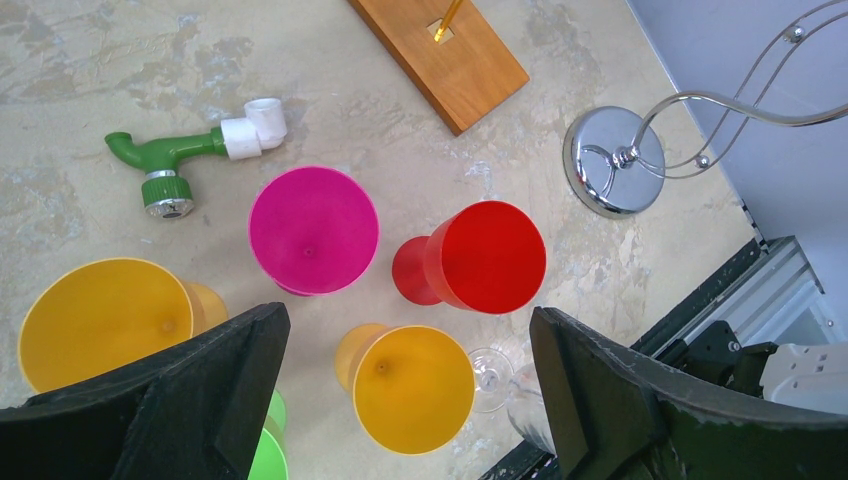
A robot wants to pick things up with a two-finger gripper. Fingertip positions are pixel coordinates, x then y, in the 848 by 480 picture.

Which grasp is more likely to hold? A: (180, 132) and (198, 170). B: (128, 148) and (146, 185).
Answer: A

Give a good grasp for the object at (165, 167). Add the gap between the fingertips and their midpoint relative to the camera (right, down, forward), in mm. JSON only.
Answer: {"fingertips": [[200, 129], [213, 169]], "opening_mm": 42, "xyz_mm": [-214, -90, 409]}

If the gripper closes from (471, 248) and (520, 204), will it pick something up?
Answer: Yes

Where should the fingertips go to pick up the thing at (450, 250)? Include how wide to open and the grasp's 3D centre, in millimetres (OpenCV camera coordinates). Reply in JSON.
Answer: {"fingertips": [[421, 235], [501, 318]], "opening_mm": 90, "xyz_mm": [24, 26, 330]}

